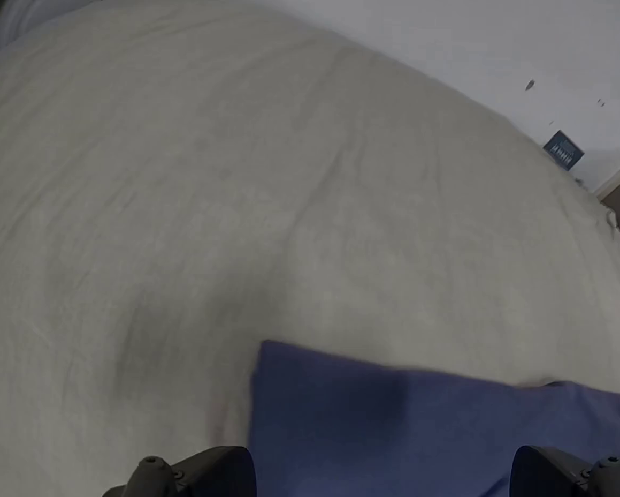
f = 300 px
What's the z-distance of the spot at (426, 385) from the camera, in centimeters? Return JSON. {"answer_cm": 18.3}
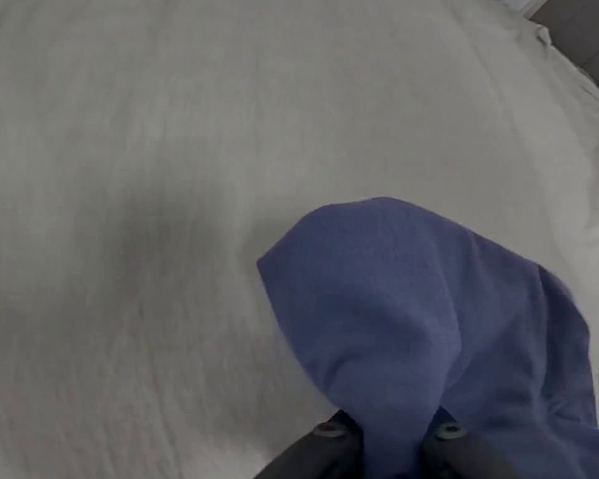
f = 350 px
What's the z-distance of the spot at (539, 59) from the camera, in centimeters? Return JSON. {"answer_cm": 57.5}
